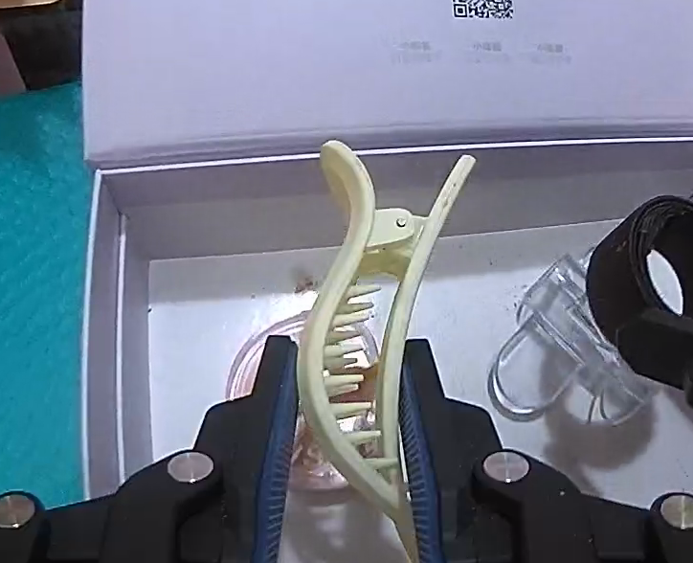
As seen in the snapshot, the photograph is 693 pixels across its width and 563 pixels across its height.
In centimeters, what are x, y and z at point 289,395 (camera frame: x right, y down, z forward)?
(-1.0, 2.1, 10.5)

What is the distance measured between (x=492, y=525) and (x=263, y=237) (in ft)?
0.42

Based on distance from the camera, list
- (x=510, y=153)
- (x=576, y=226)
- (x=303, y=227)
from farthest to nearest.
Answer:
(x=576, y=226), (x=303, y=227), (x=510, y=153)

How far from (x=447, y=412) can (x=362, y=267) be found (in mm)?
39

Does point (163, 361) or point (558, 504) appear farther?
point (163, 361)

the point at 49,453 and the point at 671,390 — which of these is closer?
the point at 49,453

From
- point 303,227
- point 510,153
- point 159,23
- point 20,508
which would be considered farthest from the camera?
point 303,227

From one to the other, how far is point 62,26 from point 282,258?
12.1 cm

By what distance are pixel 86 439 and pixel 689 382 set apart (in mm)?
133

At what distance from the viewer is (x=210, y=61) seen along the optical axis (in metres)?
0.14

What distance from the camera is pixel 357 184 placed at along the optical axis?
123mm

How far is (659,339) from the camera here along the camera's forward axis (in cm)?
12.4

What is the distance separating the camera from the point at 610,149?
0.17 m

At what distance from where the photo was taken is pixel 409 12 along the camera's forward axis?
0.480 ft

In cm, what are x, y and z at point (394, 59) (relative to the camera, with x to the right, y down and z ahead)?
(1.3, -5.9, 14.8)

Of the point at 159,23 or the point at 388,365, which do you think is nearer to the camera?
the point at 388,365

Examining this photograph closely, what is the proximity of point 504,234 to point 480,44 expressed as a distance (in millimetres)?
77

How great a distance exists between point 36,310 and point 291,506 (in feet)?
0.35

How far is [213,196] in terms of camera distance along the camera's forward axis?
161 mm

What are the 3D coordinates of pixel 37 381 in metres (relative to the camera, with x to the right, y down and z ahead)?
(-0.101, 0.036, 0.174)

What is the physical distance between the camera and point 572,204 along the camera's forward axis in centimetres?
19.7

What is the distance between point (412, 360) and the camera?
0.11 meters

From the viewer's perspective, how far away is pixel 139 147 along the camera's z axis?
0.468ft
